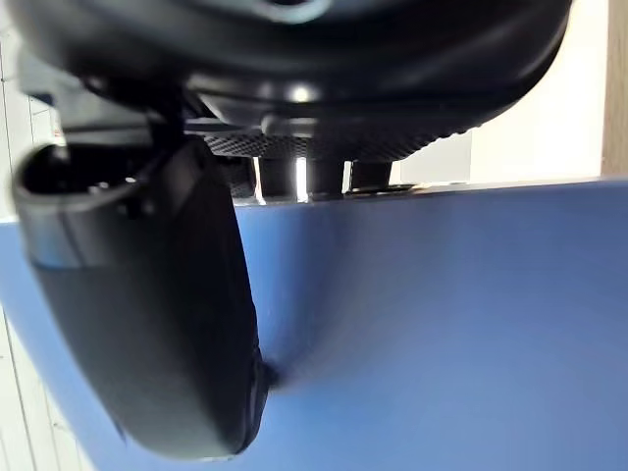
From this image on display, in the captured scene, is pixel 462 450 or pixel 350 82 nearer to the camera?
pixel 350 82

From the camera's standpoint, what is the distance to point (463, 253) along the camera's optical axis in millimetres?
85

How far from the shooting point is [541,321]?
86mm

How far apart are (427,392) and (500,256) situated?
0.050 metres

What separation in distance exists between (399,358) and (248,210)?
68 millimetres

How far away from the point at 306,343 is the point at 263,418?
0.121ft

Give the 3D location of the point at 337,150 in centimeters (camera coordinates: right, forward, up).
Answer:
(0.4, 7.3, 2.1)

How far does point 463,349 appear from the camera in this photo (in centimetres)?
9.2

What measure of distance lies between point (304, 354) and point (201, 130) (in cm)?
7.6

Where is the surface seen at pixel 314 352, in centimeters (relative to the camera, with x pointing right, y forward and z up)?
(-0.2, 10.0, -3.9)

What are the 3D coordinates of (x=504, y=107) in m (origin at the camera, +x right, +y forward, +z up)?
(0.037, 0.060, 0.026)

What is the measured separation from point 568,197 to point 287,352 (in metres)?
0.095

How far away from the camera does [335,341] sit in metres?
0.098

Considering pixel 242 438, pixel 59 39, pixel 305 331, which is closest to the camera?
pixel 59 39

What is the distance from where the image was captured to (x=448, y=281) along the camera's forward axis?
8.8 cm

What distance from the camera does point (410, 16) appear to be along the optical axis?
0.041m

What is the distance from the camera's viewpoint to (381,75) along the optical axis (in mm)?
50

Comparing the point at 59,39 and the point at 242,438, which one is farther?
the point at 242,438

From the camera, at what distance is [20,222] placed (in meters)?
0.043

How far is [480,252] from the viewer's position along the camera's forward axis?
84 millimetres

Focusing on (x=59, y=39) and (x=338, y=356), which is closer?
(x=59, y=39)

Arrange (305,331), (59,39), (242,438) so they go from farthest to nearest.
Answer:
(305,331) > (242,438) > (59,39)

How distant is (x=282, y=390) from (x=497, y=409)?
0.071m
